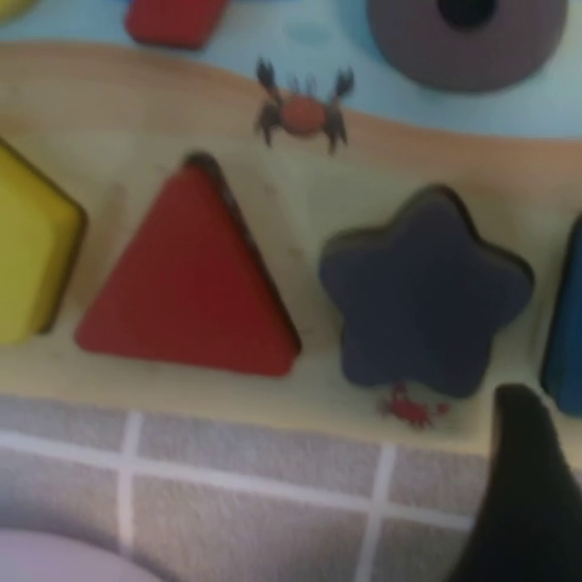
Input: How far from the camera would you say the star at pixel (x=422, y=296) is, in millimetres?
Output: approx. 118mm
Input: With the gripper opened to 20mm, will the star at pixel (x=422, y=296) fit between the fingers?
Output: nope
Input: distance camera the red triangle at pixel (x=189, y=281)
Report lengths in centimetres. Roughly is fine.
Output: approx. 12cm
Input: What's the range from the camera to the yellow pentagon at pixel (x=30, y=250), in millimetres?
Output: approx. 118mm
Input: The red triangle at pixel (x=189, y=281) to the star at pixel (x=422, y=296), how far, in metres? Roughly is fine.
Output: approx. 0.04m
